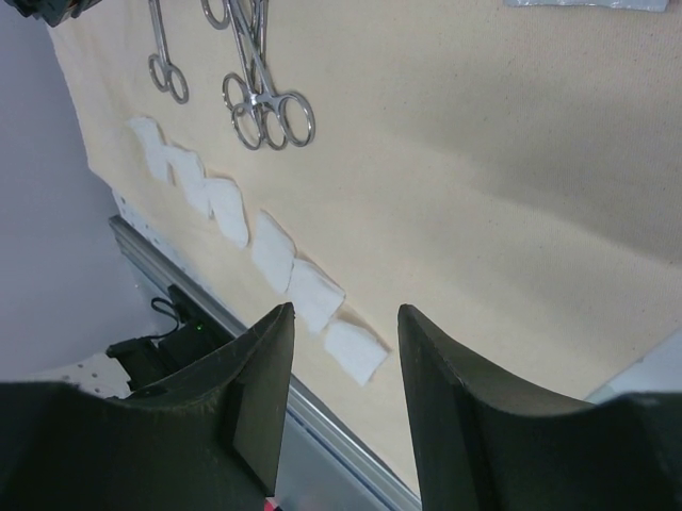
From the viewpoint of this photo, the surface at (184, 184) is 40.1 cm away.
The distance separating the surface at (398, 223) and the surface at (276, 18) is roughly 12.6 cm.
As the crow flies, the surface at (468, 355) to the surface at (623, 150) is 9.7 cm.
